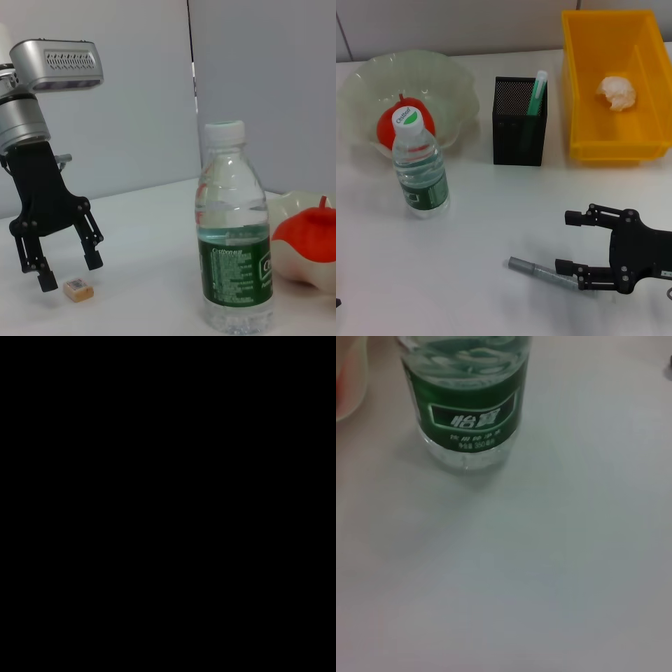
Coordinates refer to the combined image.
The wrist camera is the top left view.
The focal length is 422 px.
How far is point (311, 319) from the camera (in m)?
0.369
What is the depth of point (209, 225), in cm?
34.9
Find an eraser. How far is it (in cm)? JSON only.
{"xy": [78, 290], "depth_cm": 45.0}
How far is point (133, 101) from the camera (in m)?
0.896
